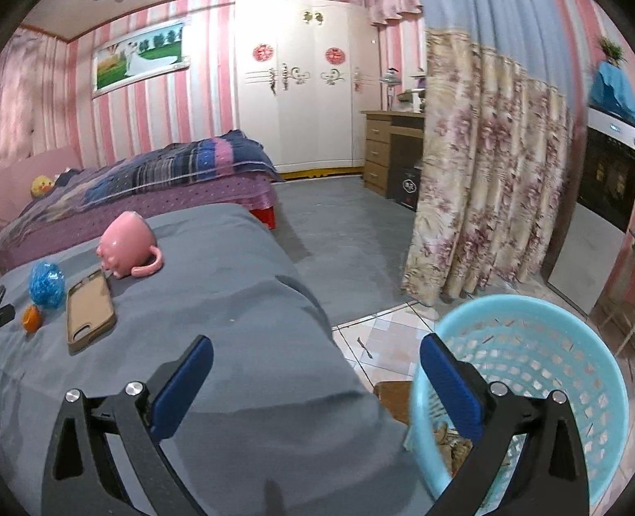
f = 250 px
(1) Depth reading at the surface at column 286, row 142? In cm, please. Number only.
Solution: 239
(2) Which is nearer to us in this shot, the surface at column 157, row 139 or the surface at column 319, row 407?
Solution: surface at column 319, row 407
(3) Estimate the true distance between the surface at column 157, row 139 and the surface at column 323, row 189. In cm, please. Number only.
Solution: 212
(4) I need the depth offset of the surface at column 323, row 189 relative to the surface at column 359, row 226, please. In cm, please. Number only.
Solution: 69
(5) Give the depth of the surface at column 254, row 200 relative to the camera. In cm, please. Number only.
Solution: 116
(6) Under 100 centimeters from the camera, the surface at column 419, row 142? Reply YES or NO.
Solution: NO
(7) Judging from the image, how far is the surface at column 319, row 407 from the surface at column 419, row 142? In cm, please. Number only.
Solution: 201
